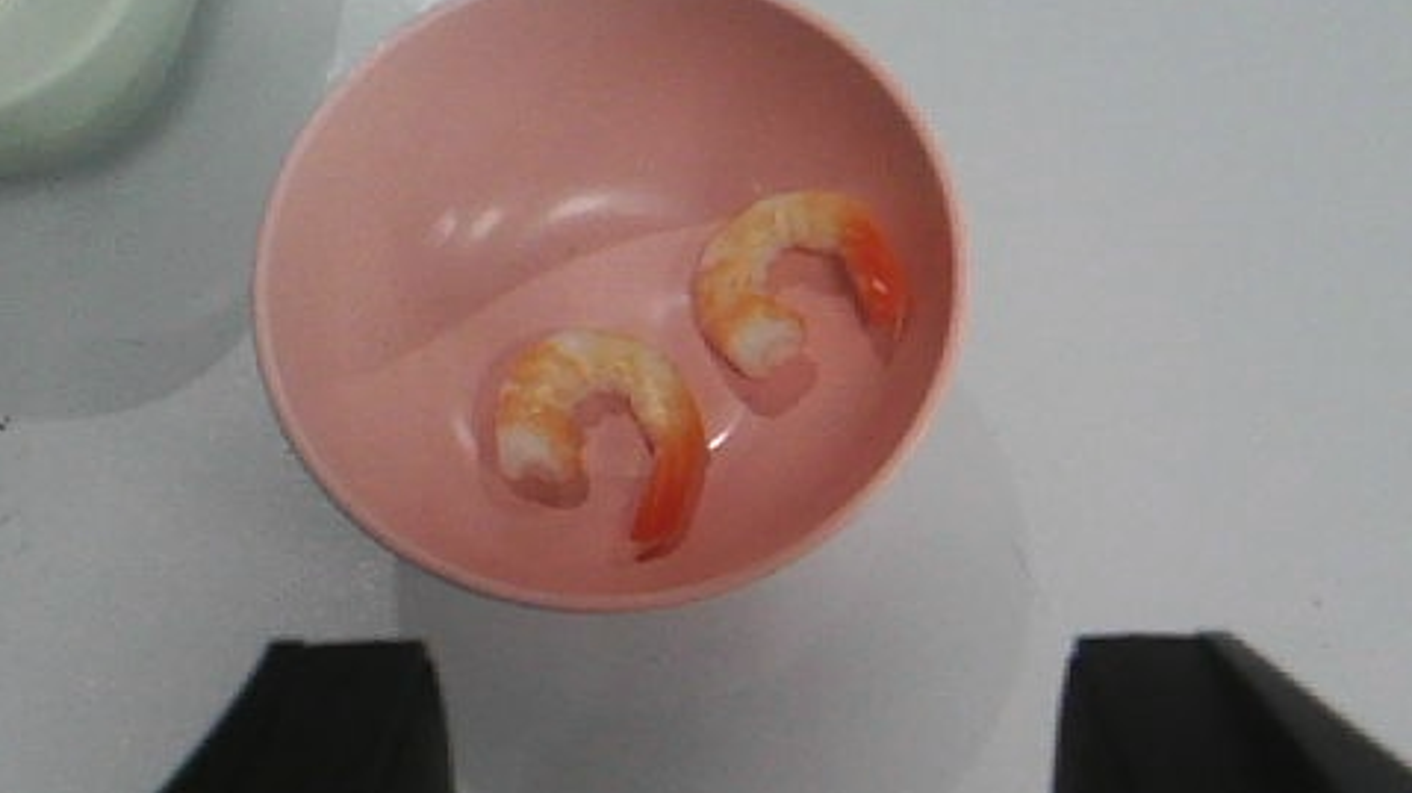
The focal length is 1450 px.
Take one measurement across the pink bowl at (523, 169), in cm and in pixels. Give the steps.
Actual size ~ 13.4 cm
Edges: (254, 287), (962, 287)
Size in pixels = 962 - 254 = 708 px
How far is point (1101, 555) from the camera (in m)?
0.314
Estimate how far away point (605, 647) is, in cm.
30.8
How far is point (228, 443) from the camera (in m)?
0.326
